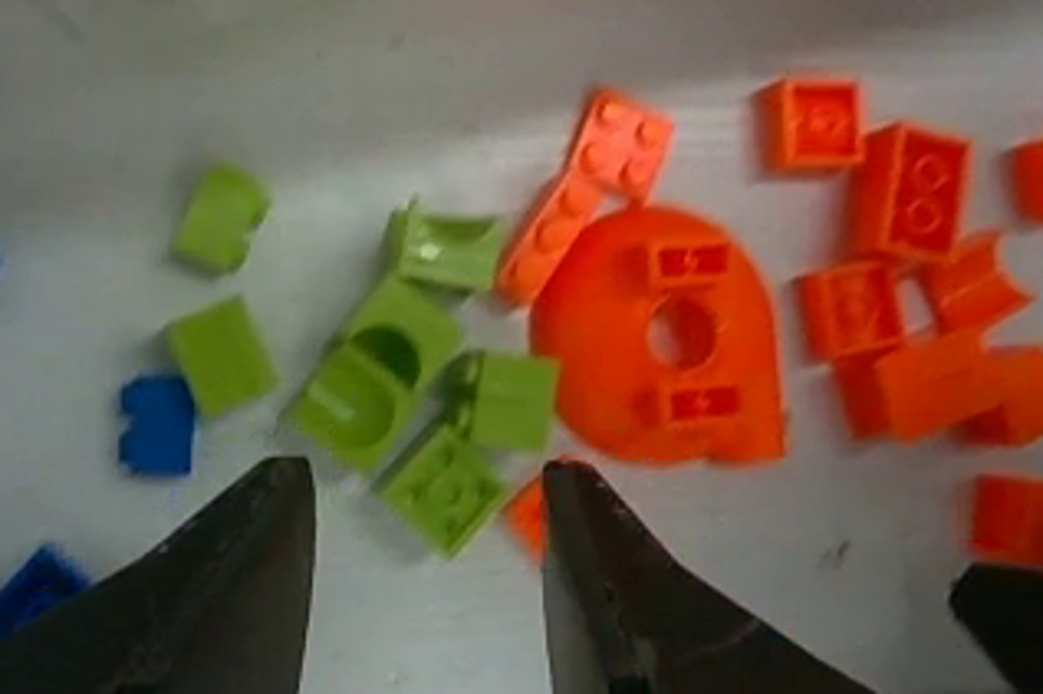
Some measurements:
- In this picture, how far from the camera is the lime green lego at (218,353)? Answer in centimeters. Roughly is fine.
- 20 cm
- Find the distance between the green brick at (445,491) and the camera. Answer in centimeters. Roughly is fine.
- 21 cm
